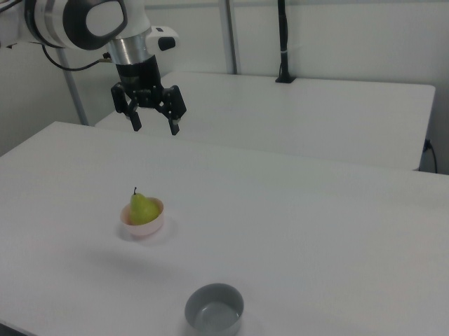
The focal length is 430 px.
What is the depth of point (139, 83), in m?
0.787
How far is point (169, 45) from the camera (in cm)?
77.6
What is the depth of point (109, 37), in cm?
67.9
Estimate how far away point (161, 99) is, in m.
0.841
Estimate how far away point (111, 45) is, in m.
0.742
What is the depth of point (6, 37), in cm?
66.4
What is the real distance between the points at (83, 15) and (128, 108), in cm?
26.1
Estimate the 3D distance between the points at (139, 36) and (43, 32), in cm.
15.3
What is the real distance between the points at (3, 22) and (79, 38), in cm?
12.4
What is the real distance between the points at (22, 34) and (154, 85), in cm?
23.4
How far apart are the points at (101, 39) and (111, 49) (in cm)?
8.5
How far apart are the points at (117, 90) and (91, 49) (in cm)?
17.9
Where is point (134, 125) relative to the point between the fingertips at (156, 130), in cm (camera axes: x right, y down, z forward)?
-4.7, -1.0, 0.0
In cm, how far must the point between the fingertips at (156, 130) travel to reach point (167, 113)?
7.1
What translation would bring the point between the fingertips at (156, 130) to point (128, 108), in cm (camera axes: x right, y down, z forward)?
-5.3, -4.2, -2.7
